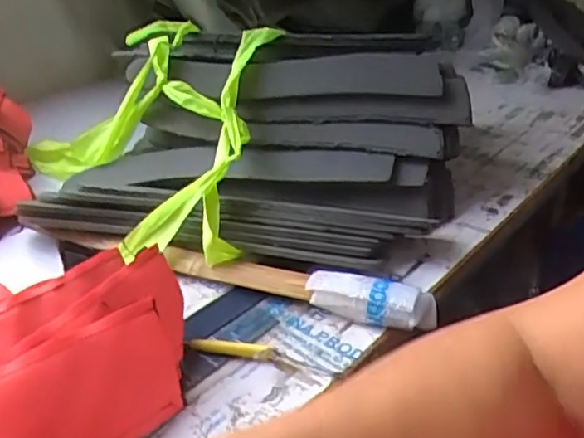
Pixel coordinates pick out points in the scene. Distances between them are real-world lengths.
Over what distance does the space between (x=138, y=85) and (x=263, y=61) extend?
169 mm

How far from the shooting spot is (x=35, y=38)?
3.746 feet

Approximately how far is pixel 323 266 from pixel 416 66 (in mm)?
318

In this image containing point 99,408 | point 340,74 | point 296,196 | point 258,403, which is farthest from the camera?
point 340,74

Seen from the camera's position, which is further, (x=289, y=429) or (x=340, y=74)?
(x=340, y=74)

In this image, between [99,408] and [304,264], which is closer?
[99,408]

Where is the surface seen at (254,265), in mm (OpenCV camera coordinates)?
(-39, 48, 619)

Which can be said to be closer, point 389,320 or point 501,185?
point 389,320

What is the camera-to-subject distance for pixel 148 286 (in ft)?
1.685

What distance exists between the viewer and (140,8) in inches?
45.13

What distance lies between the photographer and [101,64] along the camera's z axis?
117.3 centimetres

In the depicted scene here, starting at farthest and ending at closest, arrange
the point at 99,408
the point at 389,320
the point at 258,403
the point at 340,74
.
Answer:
the point at 340,74 → the point at 389,320 → the point at 258,403 → the point at 99,408

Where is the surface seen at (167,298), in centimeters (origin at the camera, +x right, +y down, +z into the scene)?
(-10.8, 6.9, 51.9)

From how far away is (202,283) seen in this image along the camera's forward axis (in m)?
0.622

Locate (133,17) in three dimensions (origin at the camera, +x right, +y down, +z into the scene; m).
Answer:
(-0.302, -0.384, 1.139)

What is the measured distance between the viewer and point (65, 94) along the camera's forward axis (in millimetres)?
1235

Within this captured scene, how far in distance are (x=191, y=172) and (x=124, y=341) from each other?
1.096 feet

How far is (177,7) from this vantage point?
1132 mm

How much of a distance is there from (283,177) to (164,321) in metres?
0.269

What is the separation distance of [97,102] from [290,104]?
652 millimetres

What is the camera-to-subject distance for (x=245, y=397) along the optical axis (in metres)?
0.491

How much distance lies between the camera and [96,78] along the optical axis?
47.25 inches

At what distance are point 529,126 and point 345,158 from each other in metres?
0.429
